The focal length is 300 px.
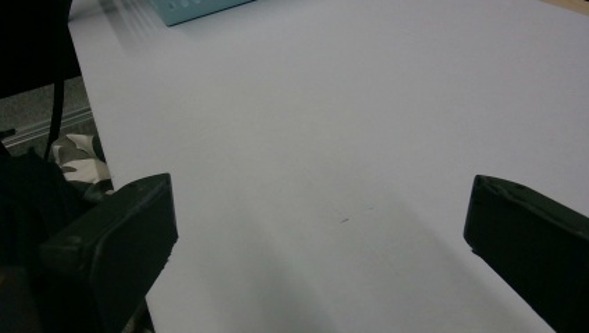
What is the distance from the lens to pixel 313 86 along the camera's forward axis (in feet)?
0.899

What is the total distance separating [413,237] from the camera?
0.176m

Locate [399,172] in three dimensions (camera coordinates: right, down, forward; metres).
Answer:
(0.072, 0.005, 0.207)

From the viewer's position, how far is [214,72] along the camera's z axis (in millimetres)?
296

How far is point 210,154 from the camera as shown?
0.743 feet

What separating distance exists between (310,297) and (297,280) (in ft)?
0.036

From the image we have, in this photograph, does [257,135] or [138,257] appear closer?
[138,257]

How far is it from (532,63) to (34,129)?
3.755 ft

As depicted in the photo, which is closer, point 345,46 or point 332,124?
point 332,124

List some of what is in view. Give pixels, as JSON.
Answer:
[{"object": "blue basket", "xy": [200, 7]}]

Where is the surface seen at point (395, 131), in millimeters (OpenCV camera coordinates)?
(78, -27, 233)

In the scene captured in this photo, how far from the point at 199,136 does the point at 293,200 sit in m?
0.098

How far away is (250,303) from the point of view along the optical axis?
0.158m

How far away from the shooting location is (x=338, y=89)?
26.9 centimetres

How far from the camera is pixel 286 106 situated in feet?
0.847

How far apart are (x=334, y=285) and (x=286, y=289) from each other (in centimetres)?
2.5

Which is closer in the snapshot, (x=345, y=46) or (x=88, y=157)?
(x=88, y=157)

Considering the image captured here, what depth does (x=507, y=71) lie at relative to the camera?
0.274m
